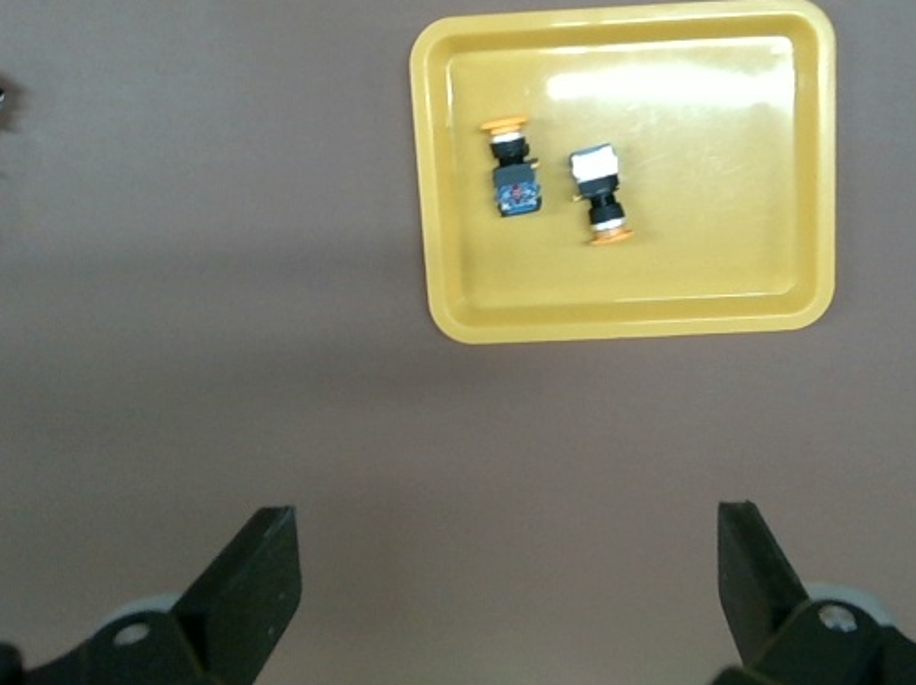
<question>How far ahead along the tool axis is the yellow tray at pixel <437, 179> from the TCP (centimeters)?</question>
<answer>43.3 centimeters.</answer>
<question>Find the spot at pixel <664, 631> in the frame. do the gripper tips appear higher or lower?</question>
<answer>Higher.</answer>
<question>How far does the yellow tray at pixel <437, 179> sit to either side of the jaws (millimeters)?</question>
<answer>Left 81 millimeters.</answer>
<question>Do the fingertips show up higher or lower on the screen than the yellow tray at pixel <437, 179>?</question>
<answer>Lower.</answer>
